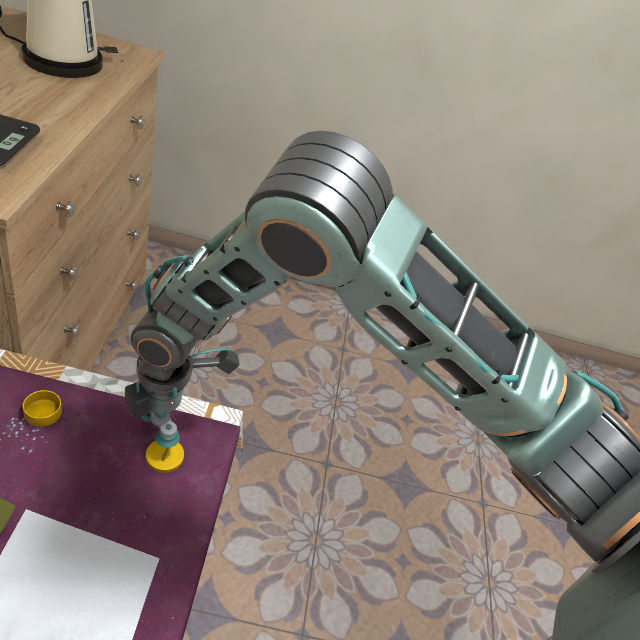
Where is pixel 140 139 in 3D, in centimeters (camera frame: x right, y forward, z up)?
(-49.8, 170.2, 50.1)

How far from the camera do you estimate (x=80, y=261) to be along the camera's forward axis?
4.872ft

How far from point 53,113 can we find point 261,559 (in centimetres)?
118.2

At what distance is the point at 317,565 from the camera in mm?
1626

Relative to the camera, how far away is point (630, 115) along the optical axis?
1.872 meters

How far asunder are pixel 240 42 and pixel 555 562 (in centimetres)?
182.2

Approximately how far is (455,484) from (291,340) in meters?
0.743

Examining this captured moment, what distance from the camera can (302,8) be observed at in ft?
5.872

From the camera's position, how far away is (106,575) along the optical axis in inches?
29.57

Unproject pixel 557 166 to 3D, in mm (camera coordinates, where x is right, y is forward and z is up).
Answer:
(778, 2008, 503)

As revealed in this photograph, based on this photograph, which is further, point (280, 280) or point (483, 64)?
point (483, 64)

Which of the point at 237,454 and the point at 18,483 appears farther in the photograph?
the point at 237,454

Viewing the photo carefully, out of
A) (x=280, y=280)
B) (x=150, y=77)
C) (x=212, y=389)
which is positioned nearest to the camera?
(x=280, y=280)

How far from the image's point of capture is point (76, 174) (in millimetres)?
1318

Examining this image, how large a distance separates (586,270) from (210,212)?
1410 millimetres

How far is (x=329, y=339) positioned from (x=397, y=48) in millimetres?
998

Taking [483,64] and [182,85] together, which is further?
[182,85]

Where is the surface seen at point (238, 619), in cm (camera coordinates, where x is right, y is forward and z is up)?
(-19.7, 148.3, -72.4)

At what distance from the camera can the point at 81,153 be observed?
51.75 inches

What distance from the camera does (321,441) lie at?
1917mm

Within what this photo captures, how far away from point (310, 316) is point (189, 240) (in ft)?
1.841

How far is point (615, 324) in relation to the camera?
240.5cm

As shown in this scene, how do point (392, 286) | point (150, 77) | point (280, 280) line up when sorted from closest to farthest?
point (392, 286) < point (280, 280) < point (150, 77)
